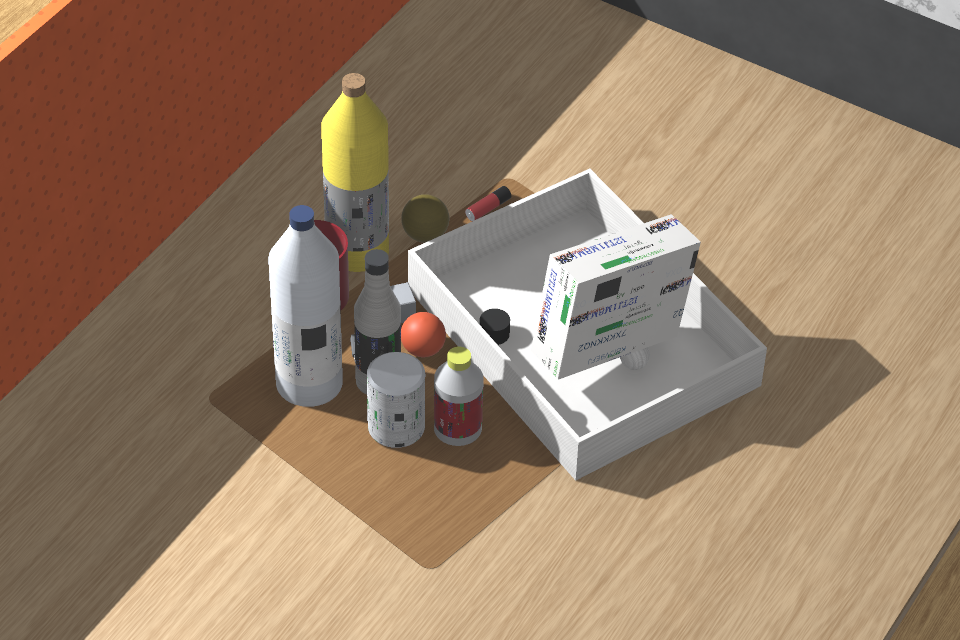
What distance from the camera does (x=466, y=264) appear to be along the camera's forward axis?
3422 millimetres

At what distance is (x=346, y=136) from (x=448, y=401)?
380mm

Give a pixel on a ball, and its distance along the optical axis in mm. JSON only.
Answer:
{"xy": [425, 218], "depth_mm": 3405}

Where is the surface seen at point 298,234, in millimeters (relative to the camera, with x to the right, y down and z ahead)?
(-223, -105, 3052)

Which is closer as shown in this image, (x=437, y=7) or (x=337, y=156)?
(x=337, y=156)

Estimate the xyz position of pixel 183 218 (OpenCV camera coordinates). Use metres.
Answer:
(-0.432, -0.148, 3.619)

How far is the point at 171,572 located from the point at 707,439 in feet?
2.34

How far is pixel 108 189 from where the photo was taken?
3.40 m

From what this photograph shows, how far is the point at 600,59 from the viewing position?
3726mm

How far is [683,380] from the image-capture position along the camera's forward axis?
3285mm

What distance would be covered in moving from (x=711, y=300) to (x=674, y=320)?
62 mm

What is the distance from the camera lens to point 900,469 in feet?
10.48

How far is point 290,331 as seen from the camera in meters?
3.14

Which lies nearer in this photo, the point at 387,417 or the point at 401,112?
the point at 387,417

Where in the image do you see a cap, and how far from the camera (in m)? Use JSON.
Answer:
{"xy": [496, 324], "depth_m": 3.308}

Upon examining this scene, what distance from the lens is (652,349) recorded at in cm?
332.1

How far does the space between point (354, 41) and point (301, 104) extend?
0.15 m

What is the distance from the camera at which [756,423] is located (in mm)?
3241

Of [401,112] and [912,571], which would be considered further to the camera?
[401,112]
